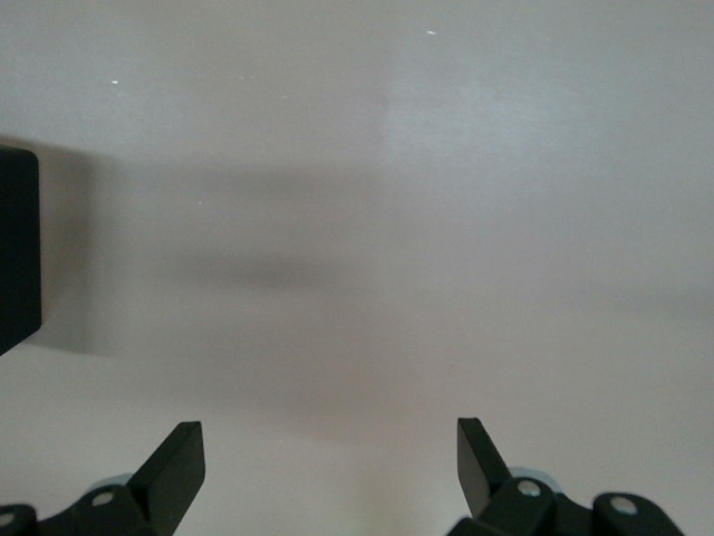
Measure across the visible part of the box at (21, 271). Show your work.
Actual size: about 22.3 cm
Edges: (21, 149), (21, 342)
Size in pixels = 342 - 149 = 193 px
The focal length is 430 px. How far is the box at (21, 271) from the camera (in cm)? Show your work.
Depth = focal length * actual size / size in pixels = 430 * 22.3 / 193 = 49.7 cm
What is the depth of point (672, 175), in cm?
45.0
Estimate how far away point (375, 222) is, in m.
0.480
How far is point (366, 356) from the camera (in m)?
0.527
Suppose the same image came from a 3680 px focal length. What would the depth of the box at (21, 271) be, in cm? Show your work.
Depth = focal length * actual size / size in pixels = 3680 * 22.3 / 193 = 425.2 cm
